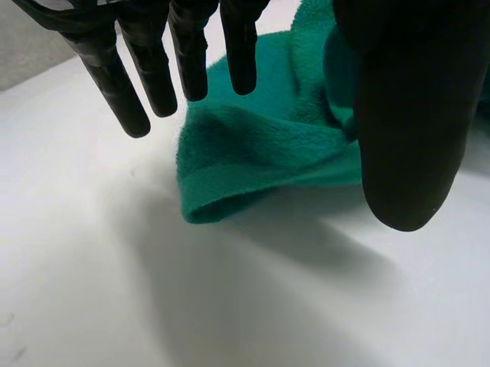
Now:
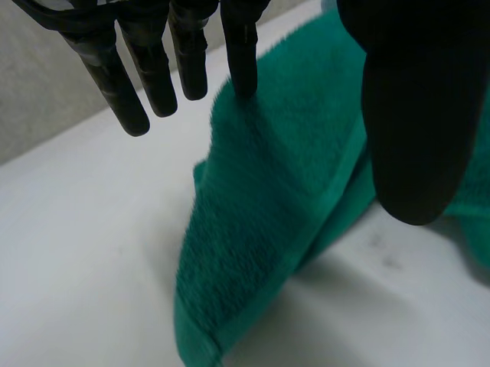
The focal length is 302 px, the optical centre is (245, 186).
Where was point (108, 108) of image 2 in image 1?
[76, 56]
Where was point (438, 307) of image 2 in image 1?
[464, 197]
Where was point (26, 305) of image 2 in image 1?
[29, 233]
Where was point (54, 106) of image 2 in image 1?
[12, 50]
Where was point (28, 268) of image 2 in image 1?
[21, 201]
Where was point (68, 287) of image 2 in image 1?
[76, 212]
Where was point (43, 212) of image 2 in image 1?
[23, 152]
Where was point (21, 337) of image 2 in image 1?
[32, 259]
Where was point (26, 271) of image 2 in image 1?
[19, 204]
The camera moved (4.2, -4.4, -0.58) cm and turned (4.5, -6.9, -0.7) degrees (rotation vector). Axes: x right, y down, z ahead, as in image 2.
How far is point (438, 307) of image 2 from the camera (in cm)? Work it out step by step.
Match in image 1: (464, 197)
Lens distortion: small
Corrected for the turn = (464, 197) rotated by (-4.5, 6.9, 0.7) degrees = (527, 227)
Shift in x = 527 − 438 = 89 px
Pixels from centre = 527 − 245 = 282 px
Depth = (focal length × move right − pixels from centre × move ahead) ÷ shift = (302 × 4.2 − 282 × (-0.58)) ÷ 89 = (1268.4 − (-163.56)) ÷ 89 = 1431.96 ÷ 89 = 16.1 cm
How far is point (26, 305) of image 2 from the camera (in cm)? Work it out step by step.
Match in image 1: (29, 233)
Lens distortion: small
Corrected for the turn = (29, 233) rotated by (-4.5, 6.9, 0.7) degrees = (77, 251)
Shift in y = 251 − 305 = -54 px
Pixels from centre = 251 − 186 = 65 px
Depth = (focal length × move down − pixels from centre × move ahead) ÷ shift = (302 × (-4.4) − 65 × (-0.58)) ÷ (-54) = (-1328.8 − (-37.7)) ÷ (-54) = -1291.1 ÷ (-54) = 23.9 cm
